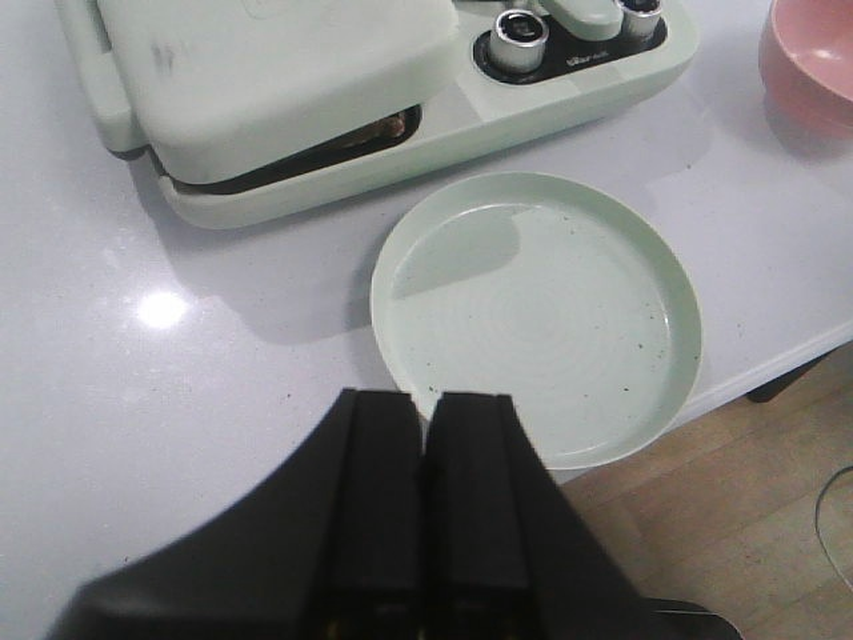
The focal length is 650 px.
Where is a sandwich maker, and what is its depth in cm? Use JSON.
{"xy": [268, 110], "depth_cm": 30.6}
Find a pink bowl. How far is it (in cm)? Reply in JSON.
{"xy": [807, 39], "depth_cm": 49.9}
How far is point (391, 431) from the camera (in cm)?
10.1
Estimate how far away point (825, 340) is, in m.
0.40
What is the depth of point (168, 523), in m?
0.31
